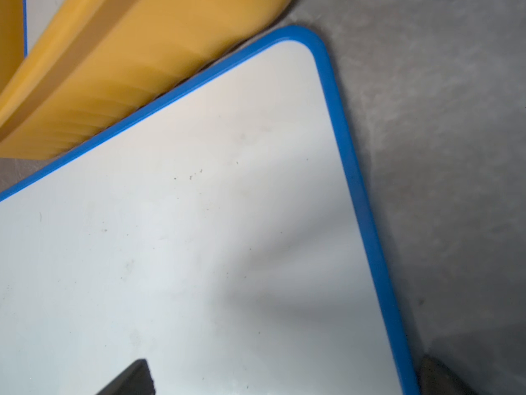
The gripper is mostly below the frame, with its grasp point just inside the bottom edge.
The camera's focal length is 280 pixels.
Prompt: fingertip offset to the whiteboard at pixel (185, 248) in gripper frame?
[1] right: 5.3 centimeters, up: 1.1 centimeters, forward: 5.7 centimeters [2] left: 5.3 centimeters, up: 1.1 centimeters, forward: 5.7 centimeters
Response: 2

Prompt: To line the hand up with the yellow storage box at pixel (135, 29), how far left or right, and how far up or down?
[1] right: 6.0 centimeters, down: 10.0 centimeters [2] left: 6.0 centimeters, up: 10.0 centimeters [3] left: 6.0 centimeters, down: 10.0 centimeters [4] right: 6.0 centimeters, up: 10.0 centimeters
Response: 2

Prompt: If the hand keeps moving straight where it points, how far until the fingertips are level with the yellow storage box?
[1] 6.4 centimeters [2] 9.0 centimeters [3] 12.6 centimeters [4] 4.5 centimeters
Response: 1

